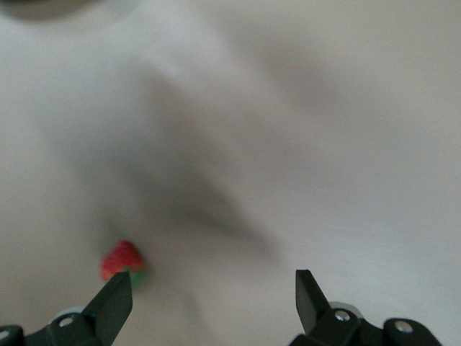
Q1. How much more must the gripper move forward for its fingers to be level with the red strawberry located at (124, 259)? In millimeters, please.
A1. 52 millimeters

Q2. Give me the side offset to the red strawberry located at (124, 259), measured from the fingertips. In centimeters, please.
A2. Left: 7.3 centimeters

